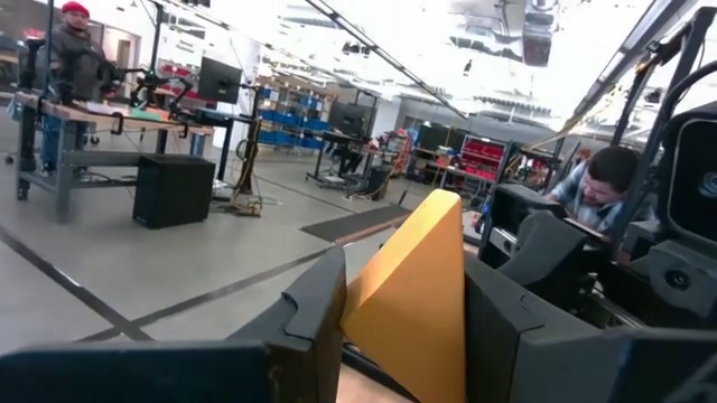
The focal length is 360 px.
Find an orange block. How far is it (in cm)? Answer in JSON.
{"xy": [401, 324], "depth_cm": 8.4}
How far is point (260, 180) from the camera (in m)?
5.109
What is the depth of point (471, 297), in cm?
8.0
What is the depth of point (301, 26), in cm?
538.2
